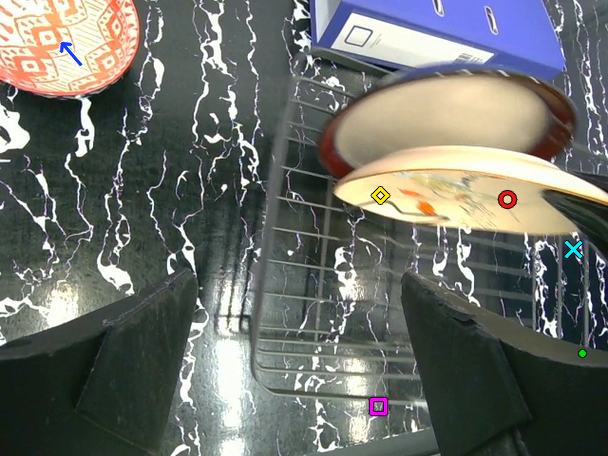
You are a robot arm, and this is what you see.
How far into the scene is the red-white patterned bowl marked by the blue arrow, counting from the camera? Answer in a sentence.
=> The range from the camera to the red-white patterned bowl marked by the blue arrow is 30.1 cm.
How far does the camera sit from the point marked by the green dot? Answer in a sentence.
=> In this image, the depth of the point marked by the green dot is roughly 7.1 cm.
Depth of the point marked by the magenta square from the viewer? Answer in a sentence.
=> The point marked by the magenta square lies at roughly 39.0 cm from the camera.
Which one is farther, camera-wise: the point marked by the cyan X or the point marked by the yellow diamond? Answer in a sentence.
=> Of the point marked by the cyan X and the point marked by the yellow diamond, the more distant from the viewpoint is the point marked by the cyan X.
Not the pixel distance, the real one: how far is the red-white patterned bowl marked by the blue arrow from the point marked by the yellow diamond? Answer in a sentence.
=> The estimated distance from the point marked by the yellow diamond to the red-white patterned bowl marked by the blue arrow is 28.7 cm.
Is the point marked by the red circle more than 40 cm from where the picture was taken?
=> no
